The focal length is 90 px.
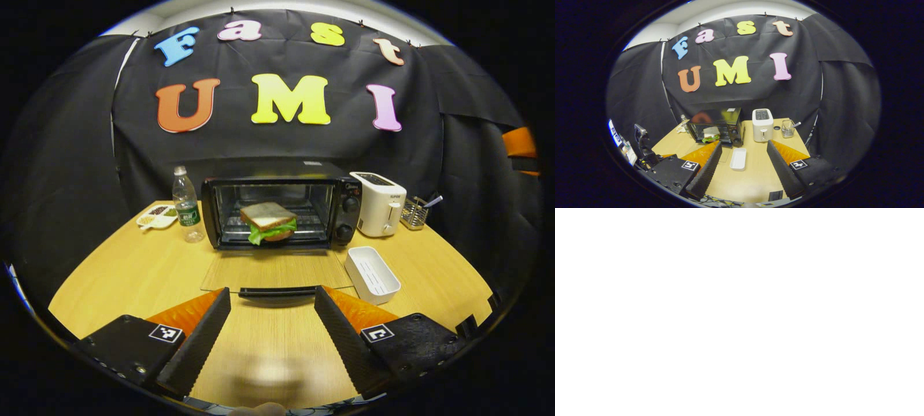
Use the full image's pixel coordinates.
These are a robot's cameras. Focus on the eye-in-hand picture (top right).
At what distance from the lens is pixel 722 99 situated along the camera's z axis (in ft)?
2.988

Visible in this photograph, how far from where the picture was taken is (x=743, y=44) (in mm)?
703

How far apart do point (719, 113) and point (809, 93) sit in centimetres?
83.9

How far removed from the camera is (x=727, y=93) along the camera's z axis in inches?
34.98

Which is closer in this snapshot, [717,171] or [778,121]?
[717,171]

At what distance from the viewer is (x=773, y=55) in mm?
684

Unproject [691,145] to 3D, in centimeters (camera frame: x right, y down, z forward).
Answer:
(-34.3, 31.8, 53.1)

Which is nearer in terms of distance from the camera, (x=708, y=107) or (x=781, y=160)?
(x=781, y=160)

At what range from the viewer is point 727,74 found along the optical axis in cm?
84.1

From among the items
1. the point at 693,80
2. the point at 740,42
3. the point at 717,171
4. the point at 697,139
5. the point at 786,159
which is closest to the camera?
the point at 786,159

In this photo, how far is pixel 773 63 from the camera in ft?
2.338

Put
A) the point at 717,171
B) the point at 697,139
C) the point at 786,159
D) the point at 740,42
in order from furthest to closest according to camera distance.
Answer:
the point at 740,42, the point at 697,139, the point at 717,171, the point at 786,159

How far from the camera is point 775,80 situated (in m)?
0.764

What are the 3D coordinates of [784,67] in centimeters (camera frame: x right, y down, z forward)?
(39.4, -39.6, 70.0)

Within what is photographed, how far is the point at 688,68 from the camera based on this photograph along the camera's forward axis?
2.732ft

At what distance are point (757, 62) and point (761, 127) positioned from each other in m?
0.650

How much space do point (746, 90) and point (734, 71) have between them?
239mm

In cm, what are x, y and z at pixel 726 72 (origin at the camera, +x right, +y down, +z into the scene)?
(-14.5, -38.0, 83.5)

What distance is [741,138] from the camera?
19.24 inches

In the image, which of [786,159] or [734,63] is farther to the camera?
[734,63]

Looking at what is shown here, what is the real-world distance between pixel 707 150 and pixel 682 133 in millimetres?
792

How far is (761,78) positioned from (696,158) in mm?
824

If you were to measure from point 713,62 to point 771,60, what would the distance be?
562 millimetres
